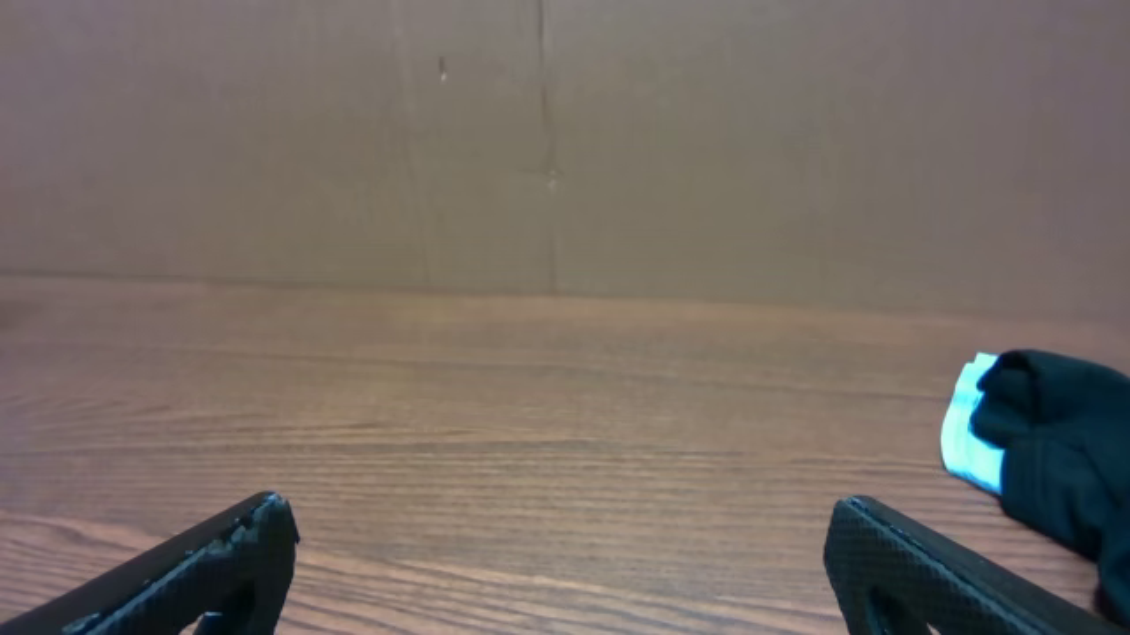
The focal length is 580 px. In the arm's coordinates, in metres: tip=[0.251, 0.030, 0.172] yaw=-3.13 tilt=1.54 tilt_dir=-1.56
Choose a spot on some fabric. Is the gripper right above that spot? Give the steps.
Fabric: pixel (1053, 408)
Spot straight below the gripper: below the image
Offset right in the image: about 0.326 m
Offset up in the image: about 0.250 m
Image right, in the arm's axes = (cos(yaw), sin(yaw)) = (cos(-3.13), sin(-3.13)) = (-1.000, -0.012)
Image up, in the arm's axes = (-sin(yaw), cos(yaw)) = (0.012, -1.000)
Move = offset right * image right + offset up * image up = 0.326 * (-1.000, -0.012) + 0.250 * (0.012, -1.000) = (-0.323, -0.254) m
New position = tip + move = (0.251, 0.030) + (-0.323, -0.254) = (-0.072, -0.224) m
Distance to move = sqrt((-0.323)^2 + (-0.254)^2) = 0.411 m
Lined up (within 0.02 m)? 0.411 >= 0.02, so no
